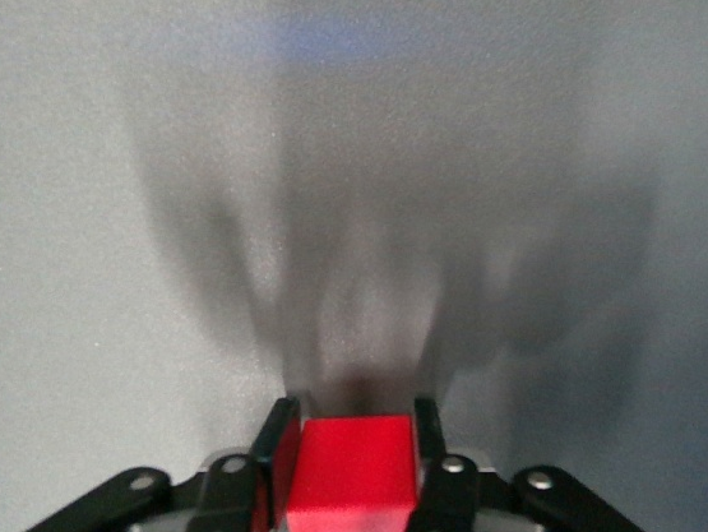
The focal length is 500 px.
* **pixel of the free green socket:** No free green socket in view.
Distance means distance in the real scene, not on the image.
* **point (619, 470) distance from point (323, 253):** 5.3 in.
* **viewer distance to the red cube:** 5.3 in.
